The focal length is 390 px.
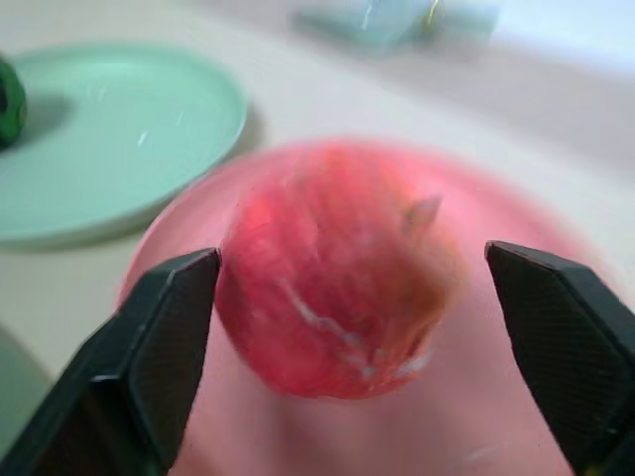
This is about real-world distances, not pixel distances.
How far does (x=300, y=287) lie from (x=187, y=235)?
97 millimetres

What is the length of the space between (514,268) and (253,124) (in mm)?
205

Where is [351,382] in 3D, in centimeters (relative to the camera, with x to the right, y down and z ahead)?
(0.9, 3.4, 9.2)

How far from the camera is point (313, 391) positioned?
0.305 ft

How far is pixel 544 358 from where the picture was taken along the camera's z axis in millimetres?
76

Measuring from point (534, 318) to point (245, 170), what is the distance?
0.15 meters

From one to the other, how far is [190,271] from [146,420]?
29 mm

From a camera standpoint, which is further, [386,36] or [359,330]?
[386,36]

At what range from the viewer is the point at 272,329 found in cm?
9.2

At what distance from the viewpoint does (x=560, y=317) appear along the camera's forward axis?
72mm

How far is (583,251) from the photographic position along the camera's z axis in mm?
185

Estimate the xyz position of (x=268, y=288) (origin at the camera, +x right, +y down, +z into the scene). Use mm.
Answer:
(-10, 12, 93)

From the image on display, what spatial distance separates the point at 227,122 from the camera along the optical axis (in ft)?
0.79

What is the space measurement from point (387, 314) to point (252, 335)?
3.3cm

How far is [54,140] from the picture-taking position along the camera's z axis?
0.775 feet

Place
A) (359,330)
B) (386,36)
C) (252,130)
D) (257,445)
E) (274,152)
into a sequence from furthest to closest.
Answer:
(386,36) → (252,130) → (274,152) → (257,445) → (359,330)

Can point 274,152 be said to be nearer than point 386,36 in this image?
Yes

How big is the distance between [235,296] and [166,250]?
81 mm

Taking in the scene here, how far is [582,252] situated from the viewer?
184 millimetres

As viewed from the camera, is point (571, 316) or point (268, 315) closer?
point (571, 316)

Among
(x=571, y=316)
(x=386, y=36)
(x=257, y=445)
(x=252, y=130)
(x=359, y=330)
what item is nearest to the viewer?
(x=571, y=316)

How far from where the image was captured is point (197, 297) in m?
0.08

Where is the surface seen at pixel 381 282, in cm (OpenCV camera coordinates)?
(1.6, 1.0, 9.1)
